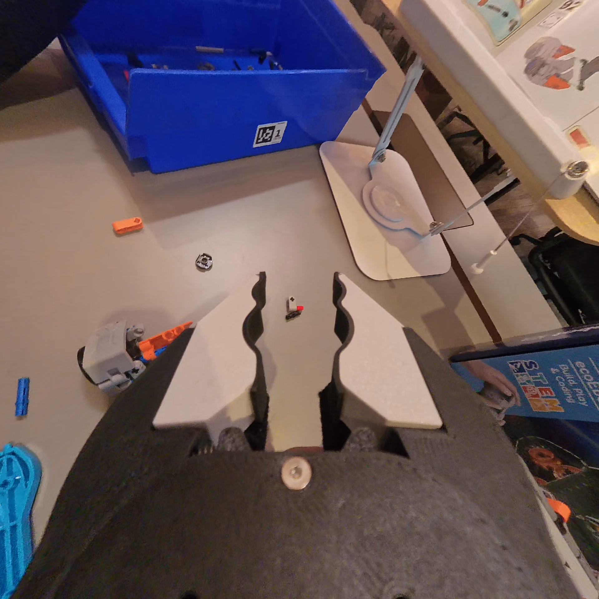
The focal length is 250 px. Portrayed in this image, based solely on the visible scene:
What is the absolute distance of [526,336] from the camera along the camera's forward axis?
26.5 centimetres

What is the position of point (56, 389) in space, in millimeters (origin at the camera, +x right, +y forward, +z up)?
(-173, 178, -64)

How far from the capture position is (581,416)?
206 millimetres

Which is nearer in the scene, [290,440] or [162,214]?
[290,440]

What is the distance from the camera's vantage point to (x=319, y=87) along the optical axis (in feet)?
0.874

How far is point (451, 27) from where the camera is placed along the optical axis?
0.192 m

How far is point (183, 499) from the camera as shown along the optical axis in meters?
0.046

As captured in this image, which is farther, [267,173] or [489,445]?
[267,173]

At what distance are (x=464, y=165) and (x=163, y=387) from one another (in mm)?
2771

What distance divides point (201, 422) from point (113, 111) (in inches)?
10.87

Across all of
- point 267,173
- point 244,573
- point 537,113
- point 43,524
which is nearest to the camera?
point 244,573

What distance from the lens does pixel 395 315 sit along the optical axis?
1.005ft

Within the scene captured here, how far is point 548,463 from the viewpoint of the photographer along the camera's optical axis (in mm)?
236

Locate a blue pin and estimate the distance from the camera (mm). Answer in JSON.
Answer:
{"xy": [22, 396], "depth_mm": 167}

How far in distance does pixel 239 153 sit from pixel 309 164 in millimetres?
100

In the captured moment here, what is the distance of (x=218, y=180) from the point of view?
0.287 meters

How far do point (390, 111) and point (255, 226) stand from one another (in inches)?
15.53

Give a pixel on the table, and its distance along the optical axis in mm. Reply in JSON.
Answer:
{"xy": [65, 259], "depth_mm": 207}

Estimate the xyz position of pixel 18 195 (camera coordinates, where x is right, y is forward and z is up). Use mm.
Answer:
(-237, 212, 88)
